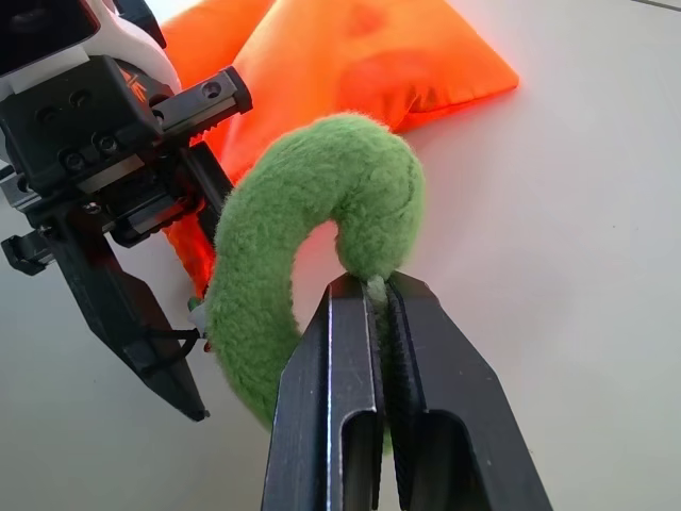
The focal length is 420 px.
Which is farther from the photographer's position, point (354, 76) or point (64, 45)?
point (354, 76)

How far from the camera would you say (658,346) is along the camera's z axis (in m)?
0.135

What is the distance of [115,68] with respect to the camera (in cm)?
11.6

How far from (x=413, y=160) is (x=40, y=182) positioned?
0.099 m

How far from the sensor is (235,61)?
7.80 inches

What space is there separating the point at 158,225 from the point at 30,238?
41 millimetres

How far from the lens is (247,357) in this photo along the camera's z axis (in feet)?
0.293

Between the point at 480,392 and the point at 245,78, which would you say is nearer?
the point at 480,392

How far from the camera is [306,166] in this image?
0.285ft

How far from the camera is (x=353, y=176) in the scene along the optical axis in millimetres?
87

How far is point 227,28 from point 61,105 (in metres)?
0.126

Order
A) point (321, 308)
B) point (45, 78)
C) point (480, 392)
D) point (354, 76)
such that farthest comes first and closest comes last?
point (354, 76)
point (45, 78)
point (321, 308)
point (480, 392)

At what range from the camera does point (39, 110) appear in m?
0.111

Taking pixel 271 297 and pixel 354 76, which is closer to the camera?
pixel 271 297

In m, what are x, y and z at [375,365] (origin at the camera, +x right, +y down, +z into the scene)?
(0.006, 0.017, 0.065)

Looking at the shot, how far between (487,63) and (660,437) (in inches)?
6.32

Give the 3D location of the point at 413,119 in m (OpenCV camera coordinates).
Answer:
(0.036, -0.064, 0.200)

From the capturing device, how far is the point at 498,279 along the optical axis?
0.158 m

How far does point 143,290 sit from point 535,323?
0.437 ft

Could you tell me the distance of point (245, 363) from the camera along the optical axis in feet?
0.293

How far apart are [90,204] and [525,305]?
15.2 cm

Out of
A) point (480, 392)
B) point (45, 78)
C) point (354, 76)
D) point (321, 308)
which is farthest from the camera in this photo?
point (354, 76)

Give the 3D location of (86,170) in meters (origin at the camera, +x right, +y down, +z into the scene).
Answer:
(-0.071, -0.024, 0.118)
